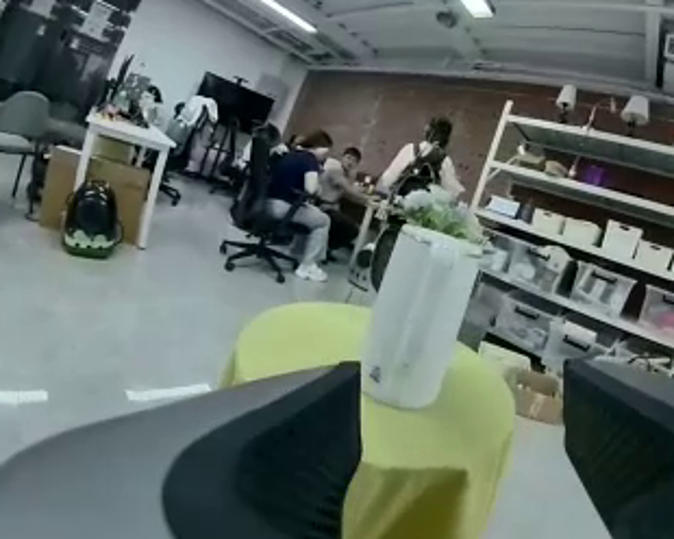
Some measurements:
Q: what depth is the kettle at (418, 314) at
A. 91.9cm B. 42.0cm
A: B.
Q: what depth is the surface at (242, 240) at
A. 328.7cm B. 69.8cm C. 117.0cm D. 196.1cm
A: A.
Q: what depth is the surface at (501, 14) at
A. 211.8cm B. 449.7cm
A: A.
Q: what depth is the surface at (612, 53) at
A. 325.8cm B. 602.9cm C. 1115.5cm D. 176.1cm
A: D.
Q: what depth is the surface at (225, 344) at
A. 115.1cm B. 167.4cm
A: B.
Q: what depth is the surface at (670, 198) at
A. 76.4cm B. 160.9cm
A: B.
